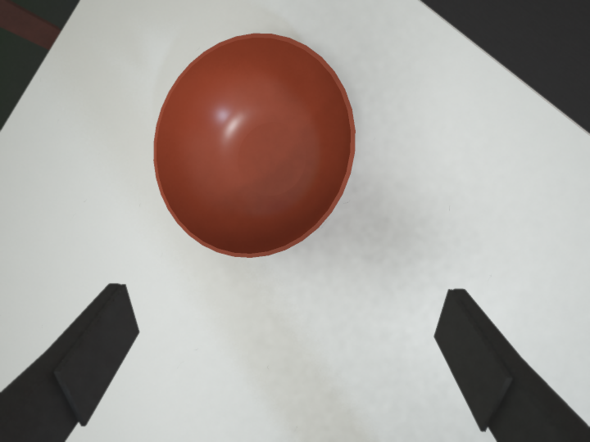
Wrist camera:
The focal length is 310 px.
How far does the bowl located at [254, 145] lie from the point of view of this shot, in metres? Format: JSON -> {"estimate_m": 0.278}
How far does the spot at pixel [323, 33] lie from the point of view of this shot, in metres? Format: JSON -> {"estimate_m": 0.261}
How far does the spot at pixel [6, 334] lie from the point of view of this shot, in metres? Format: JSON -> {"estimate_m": 0.392}
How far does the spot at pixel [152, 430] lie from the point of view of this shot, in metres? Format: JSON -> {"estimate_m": 0.325}
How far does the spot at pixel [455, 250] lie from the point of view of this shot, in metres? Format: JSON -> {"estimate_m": 0.234}
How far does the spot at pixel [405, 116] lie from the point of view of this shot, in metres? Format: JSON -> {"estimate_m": 0.242}
